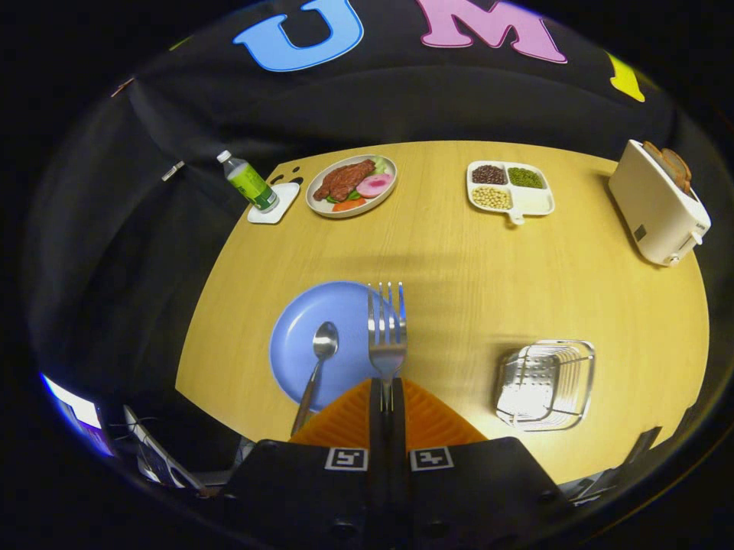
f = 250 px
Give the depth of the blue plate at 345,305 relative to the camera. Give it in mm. Roughly 369 mm from the viewpoint.
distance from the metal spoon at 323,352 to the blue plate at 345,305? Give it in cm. Approximately 8.5 cm.
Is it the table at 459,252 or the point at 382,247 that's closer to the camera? Pretty sure it's the table at 459,252.
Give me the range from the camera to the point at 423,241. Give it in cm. 39.4 cm.
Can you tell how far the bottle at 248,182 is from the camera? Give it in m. Estimated at 0.496 m.
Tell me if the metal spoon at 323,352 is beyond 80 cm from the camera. Nope.
